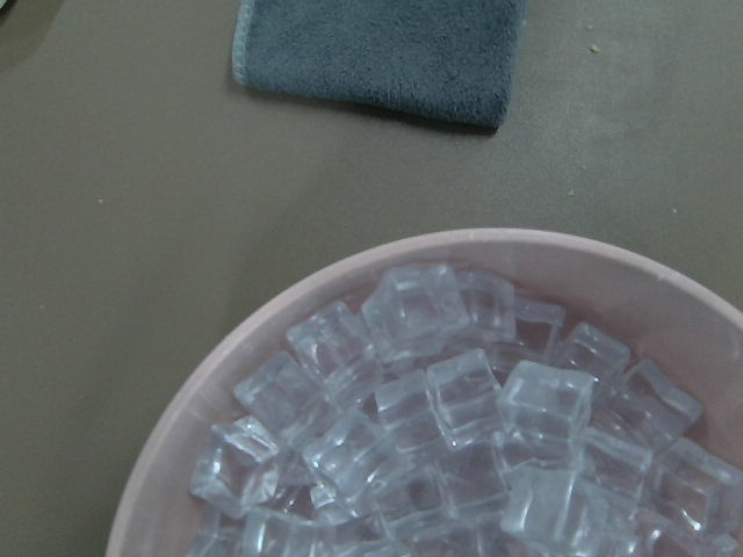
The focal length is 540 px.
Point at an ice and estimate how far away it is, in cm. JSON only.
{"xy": [236, 475], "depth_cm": 16.7}
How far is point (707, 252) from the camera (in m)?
0.24
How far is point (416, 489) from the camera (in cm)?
17.3
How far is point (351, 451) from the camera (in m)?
0.17
